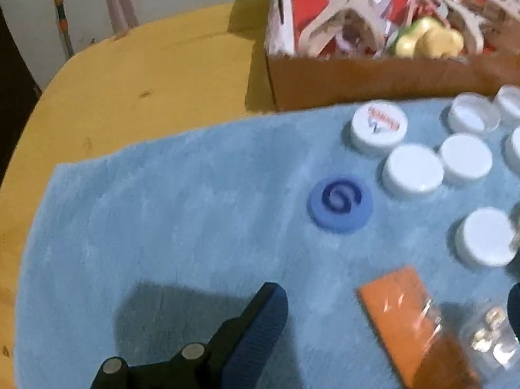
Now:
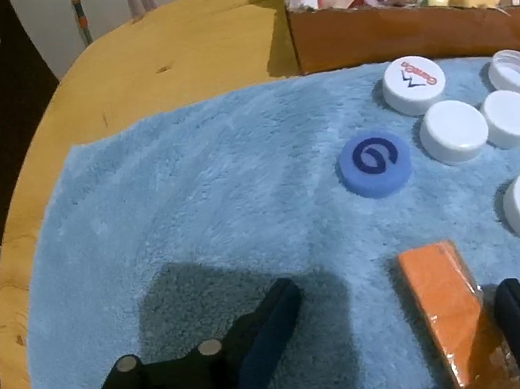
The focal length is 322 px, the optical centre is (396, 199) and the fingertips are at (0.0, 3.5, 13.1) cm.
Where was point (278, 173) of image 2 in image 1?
[254, 208]
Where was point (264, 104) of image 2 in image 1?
[241, 141]
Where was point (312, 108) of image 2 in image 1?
[286, 148]
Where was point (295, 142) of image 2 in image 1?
[270, 180]
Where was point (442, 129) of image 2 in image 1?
[402, 173]
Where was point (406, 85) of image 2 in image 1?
[372, 131]
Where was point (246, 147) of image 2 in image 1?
[225, 181]
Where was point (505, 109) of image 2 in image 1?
[460, 153]
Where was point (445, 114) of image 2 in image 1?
[405, 158]
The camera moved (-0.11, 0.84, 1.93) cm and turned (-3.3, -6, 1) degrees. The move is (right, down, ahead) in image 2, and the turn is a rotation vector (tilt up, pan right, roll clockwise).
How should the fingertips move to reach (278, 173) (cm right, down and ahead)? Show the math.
Same point in image 1: (254, 208)
Lens distortion: too large to triangulate
Estimated depth ≈ 14.1 cm
Right of the camera ≈ -5.4 cm
Down from the camera ≈ -1.2 cm
From the fingertips = (right, down, depth) − fingertips = (-5.4, -1.2, 14.1) − (0.0, 3.5, 13.1) = (-5.4, -4.7, 1.0) cm
Is that point where the fingertips would close? no
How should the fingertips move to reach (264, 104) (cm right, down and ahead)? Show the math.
Same point in image 1: (241, 141)
Lens distortion: too large to triangulate
Estimated depth ≈ 15.7 cm
Right of the camera ≈ -7.1 cm
Down from the camera ≈ -5.1 cm
From the fingertips = (right, down, depth) − fingertips = (-7.1, -5.1, 15.7) − (0.0, 3.5, 13.1) = (-7.1, -8.6, 2.6) cm
Is that point where the fingertips would close? no
